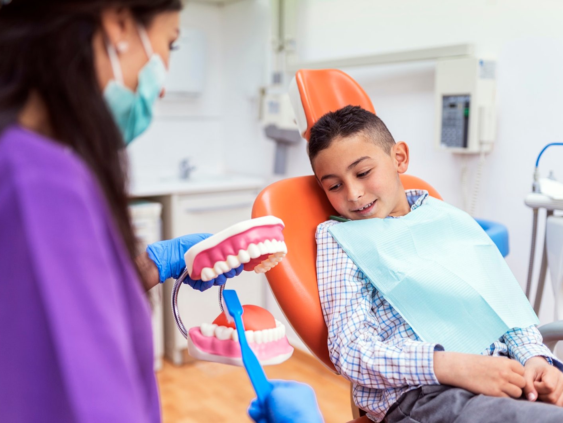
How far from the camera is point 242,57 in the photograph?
3230 mm

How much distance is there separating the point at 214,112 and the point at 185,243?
2.34m

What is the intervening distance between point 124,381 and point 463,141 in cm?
172

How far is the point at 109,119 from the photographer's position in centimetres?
62

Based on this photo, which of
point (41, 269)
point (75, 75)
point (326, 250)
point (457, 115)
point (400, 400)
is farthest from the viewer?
point (457, 115)

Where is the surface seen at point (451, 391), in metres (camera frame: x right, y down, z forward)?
(0.31, 0.33, 1.06)

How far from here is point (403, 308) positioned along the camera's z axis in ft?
3.99

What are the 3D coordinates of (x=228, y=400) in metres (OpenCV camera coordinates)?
(-0.24, 0.83, 2.52)

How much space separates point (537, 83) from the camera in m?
1.89

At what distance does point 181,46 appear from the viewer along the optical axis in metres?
3.01

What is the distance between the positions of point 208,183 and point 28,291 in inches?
95.1

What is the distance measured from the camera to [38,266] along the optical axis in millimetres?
505

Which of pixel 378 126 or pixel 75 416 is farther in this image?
pixel 378 126

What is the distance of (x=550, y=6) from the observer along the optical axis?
1828mm

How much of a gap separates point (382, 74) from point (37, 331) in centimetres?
214

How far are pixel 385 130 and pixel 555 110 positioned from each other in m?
0.75

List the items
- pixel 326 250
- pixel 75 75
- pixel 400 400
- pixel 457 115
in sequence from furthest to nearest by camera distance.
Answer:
pixel 457 115, pixel 326 250, pixel 400 400, pixel 75 75

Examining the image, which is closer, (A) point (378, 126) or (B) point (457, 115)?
(A) point (378, 126)

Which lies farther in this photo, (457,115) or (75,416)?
(457,115)

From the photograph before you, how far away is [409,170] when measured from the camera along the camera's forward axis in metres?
2.40

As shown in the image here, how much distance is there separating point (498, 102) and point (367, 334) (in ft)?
3.99

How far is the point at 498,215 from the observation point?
2.06 meters

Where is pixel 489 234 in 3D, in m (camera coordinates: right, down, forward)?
(0.55, 0.06, 1.54)
